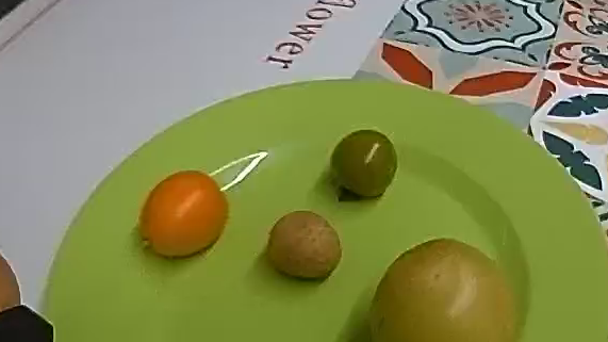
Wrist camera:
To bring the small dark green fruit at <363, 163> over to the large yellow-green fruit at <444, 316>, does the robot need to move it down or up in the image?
down

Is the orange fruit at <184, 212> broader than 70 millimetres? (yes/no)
no

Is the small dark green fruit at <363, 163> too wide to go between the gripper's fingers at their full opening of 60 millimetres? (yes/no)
no

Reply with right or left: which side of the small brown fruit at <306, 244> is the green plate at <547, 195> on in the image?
right

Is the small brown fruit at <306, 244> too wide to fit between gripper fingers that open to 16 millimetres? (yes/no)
yes

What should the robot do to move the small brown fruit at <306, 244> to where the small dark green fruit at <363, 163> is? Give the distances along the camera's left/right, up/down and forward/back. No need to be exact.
right 24 millimetres, up 32 millimetres, forward 23 millimetres

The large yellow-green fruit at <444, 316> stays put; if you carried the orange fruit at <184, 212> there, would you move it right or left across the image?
right

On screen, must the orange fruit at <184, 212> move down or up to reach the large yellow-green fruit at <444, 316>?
down

